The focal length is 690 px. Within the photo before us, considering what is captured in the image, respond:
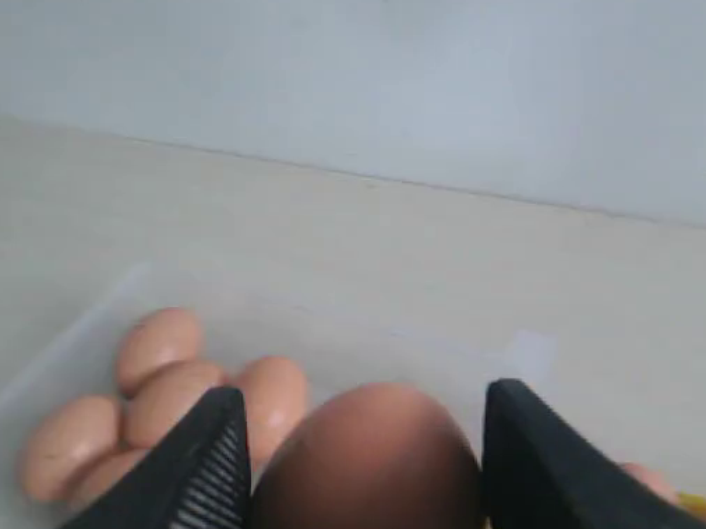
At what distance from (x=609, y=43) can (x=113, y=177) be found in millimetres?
395

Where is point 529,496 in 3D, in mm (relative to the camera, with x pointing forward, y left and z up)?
(95, -24, -31)

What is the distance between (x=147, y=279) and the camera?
47.8 centimetres

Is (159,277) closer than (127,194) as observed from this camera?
Yes

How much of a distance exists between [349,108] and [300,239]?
0.366 ft

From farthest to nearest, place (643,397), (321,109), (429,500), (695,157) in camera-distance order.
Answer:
(321,109) > (695,157) > (643,397) > (429,500)

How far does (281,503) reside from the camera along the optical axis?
0.108m

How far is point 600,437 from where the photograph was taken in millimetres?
363

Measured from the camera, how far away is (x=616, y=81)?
17.14 inches

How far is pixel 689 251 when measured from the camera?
0.459 metres

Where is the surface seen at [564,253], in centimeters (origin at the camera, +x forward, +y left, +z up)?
(46.7, -14.3, 0.8)

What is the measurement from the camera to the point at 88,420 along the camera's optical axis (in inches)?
13.59

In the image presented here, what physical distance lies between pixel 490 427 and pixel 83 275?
43.2cm

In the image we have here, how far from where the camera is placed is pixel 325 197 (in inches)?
21.07

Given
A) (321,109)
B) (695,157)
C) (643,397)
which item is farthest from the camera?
(321,109)

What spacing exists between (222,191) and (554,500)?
491 millimetres

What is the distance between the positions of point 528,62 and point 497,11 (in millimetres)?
39

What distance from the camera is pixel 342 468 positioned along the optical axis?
10.6 cm

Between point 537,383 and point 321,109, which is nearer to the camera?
point 537,383

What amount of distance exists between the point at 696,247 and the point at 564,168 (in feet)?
0.333

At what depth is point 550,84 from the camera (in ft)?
1.485

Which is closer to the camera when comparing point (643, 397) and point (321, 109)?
point (643, 397)

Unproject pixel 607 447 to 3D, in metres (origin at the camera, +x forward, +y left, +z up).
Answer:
(0.359, -0.131, -0.094)
